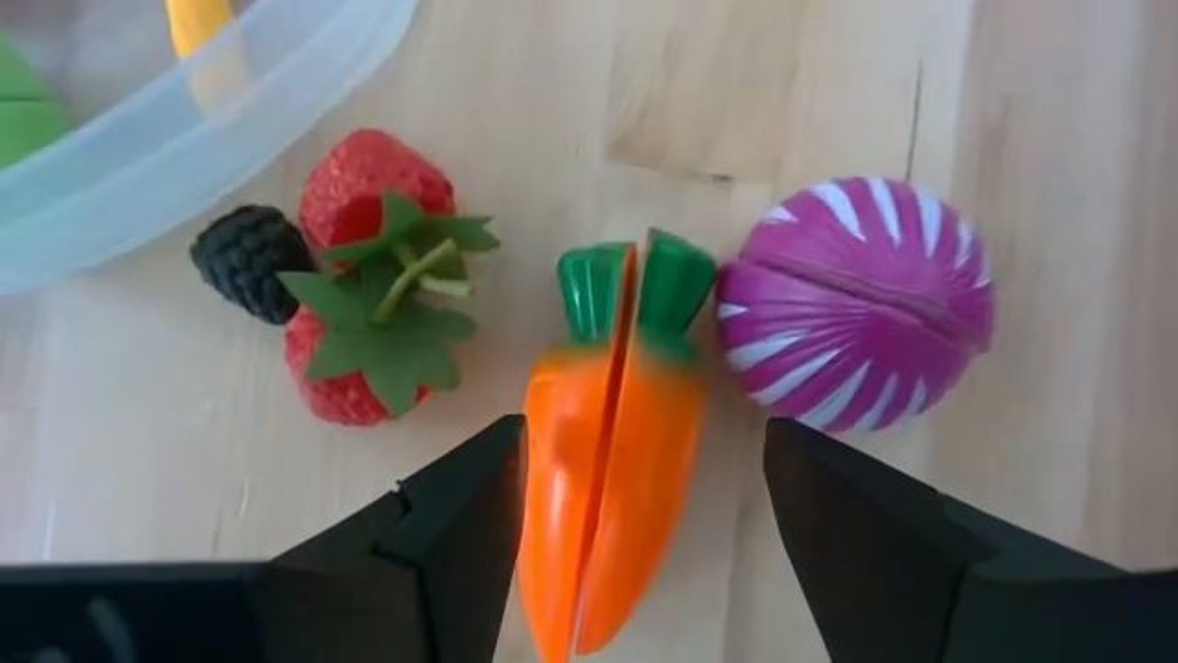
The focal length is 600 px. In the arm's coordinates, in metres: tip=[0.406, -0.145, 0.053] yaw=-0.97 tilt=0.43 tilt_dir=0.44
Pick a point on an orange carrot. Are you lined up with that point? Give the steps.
Orange carrot: pixel (606, 459)
Where the gripper would land: (644, 441)
Offset right in the picture ≈ -0.007 m
Offset up in the picture ≈ -0.004 m
Picture right, in the arm's axes = (cos(yaw), sin(yaw)) = (cos(-0.97), sin(-0.97)) = (0.565, -0.825)
Picture up, in the arm's axes = (-sin(yaw), cos(yaw)) = (0.825, 0.565)
Move = offset right × picture right + offset up × picture up = -0.007 × (0.565, -0.825) + (-0.004) × (0.825, 0.565) = (-0.007, 0.004) m
Target = tip + move = (0.406, -0.145) + (-0.007, 0.004) = (0.399, -0.141) m
Distance to move = √((-0.007)² + 0.004²) = 0.008 m
Lined up (within 0.02 m)? 0.008 < 0.02, so yes
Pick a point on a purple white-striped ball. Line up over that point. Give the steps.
Purple white-striped ball: pixel (854, 302)
Where the gripper would land: (644, 441)
Offset right in the picture ≈ 0.038 m
Offset up in the picture ≈ 0.025 m
Picture right, in the arm's axes = (cos(yaw), sin(yaw)) = (cos(-0.97), sin(-0.97)) = (0.565, -0.825)
Picture up, in the arm's axes = (-sin(yaw), cos(yaw)) = (0.825, 0.565)
Move = offset right × picture right + offset up × picture up = 0.038 × (0.565, -0.825) + 0.025 × (0.825, 0.565) = (0.042, -0.017) m
Target = tip + move = (0.406, -0.145) + (0.042, -0.017) = (0.448, -0.162) m
Distance to move = √(0.042² + (-0.017)²) = 0.045 m
Lined up before the move (within 0.02 m)? 0.045 ≥ 0.02, so no
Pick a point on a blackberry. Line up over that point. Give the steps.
Blackberry: pixel (249, 258)
Where the gripper would land: (644, 441)
Offset right in the picture ≈ -0.082 m
Offset up in the picture ≈ 0.038 m
Picture right, in the arm's axes = (cos(yaw), sin(yaw)) = (cos(-0.97), sin(-0.97)) = (0.565, -0.825)
Picture up, in the arm's axes = (-sin(yaw), cos(yaw)) = (0.825, 0.565)
Move = offset right × picture right + offset up × picture up = -0.082 × (0.565, -0.825) + 0.038 × (0.825, 0.565) = (-0.015, 0.089) m
Target = tip + move = (0.406, -0.145) + (-0.015, 0.089) = (0.391, -0.056) m
Distance to move = √((-0.015)² + 0.089²) = 0.090 m
Lined up before the move (within 0.02 m)? 0.090 ≥ 0.02, so no
